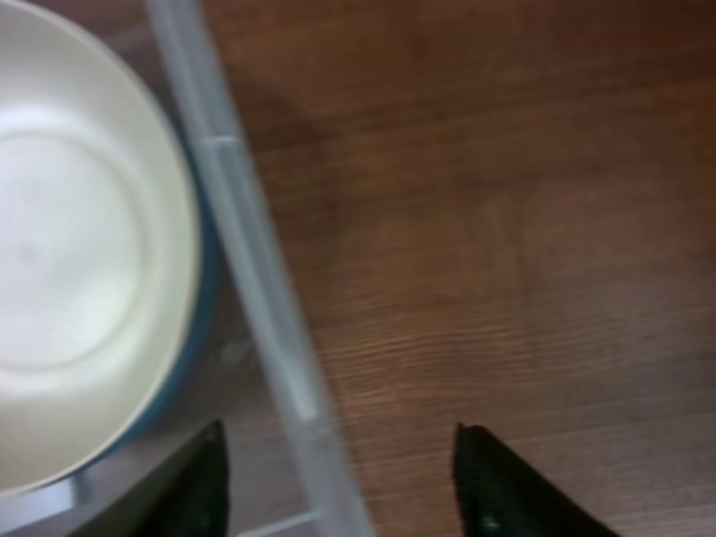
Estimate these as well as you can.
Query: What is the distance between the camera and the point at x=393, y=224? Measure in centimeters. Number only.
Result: 26.0
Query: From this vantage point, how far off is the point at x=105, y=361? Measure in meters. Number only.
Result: 0.237
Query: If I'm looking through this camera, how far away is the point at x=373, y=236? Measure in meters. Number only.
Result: 0.259
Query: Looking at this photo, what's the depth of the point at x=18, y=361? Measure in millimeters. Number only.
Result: 237
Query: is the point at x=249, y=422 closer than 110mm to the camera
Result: no
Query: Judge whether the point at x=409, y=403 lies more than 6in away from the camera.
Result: yes
